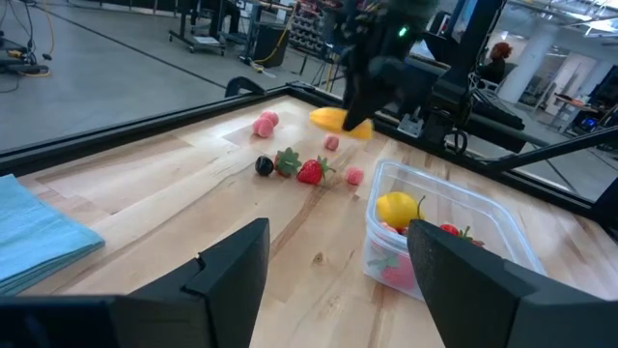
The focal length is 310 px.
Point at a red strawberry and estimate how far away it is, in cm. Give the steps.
Pixel: (314, 169)
Edge pixels: (301, 181), (327, 160)
Size in the image = sqrt((327 - 301)^2 + (181 - 160)^2) = 33 px
Physical size ≈ 5.1 cm
Distance from the camera = focal length * physical size / size in the image = 310 * 5.1 / 33 = 47.9 cm
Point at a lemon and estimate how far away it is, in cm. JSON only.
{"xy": [396, 204], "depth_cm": 38.7}
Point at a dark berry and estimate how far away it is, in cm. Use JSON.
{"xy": [265, 167], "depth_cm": 43.4}
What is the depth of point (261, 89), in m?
0.720
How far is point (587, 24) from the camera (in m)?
3.562
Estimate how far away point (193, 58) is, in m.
3.464
